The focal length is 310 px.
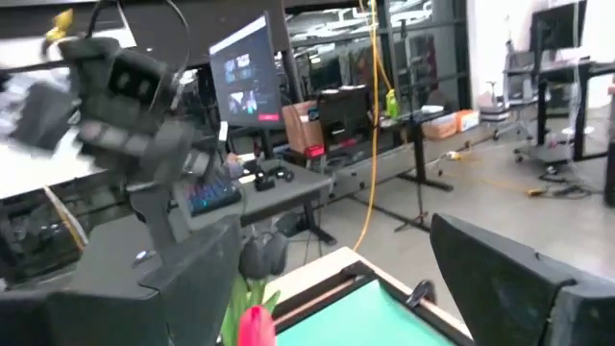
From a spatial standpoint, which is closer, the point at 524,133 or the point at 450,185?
the point at 450,185

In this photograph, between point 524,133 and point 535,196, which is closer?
point 535,196

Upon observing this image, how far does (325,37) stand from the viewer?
378.7 centimetres

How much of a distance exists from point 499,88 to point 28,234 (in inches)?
224.01

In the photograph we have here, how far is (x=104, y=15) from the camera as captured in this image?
8.943 feet

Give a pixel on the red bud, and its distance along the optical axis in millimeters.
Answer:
(256, 326), 216 millimeters

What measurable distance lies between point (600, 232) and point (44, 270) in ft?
14.60

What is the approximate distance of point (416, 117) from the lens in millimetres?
2860

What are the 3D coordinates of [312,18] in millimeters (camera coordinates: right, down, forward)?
(-9, -1825, 3679)

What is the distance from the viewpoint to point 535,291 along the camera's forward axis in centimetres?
6.3

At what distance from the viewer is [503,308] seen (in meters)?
0.07

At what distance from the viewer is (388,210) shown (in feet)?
9.57

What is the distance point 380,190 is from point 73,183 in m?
2.88

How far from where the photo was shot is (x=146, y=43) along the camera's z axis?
114.73 inches

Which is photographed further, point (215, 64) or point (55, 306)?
point (215, 64)

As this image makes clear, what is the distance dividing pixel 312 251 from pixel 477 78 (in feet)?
12.97

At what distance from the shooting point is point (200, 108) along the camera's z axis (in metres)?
3.29

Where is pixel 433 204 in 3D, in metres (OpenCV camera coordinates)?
(1.110, 0.289, 2.873)
